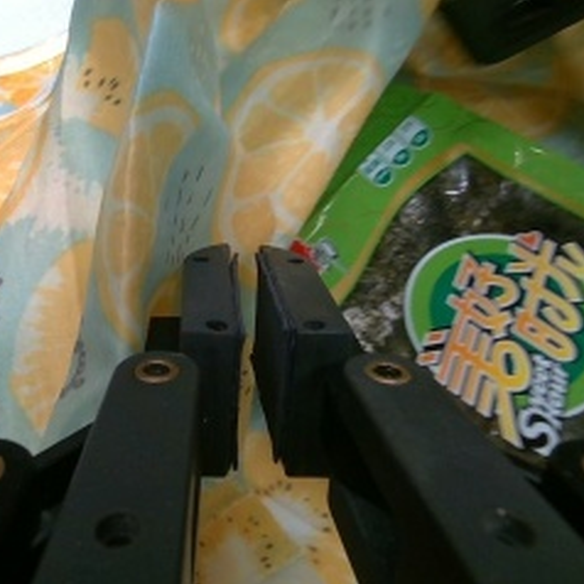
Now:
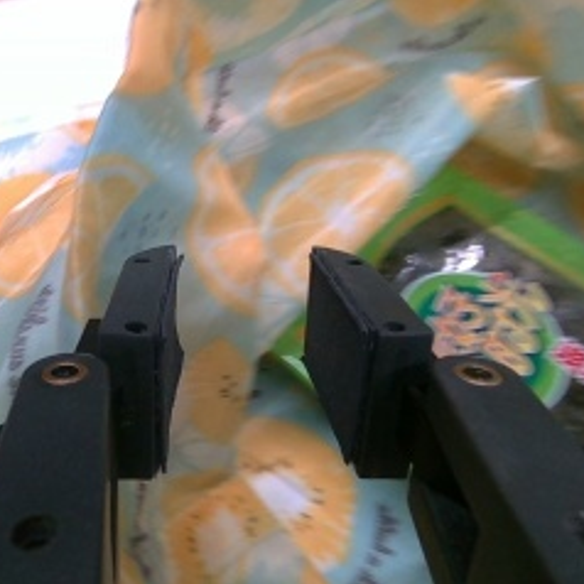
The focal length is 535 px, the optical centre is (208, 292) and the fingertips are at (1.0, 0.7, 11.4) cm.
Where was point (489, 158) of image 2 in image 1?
[507, 92]
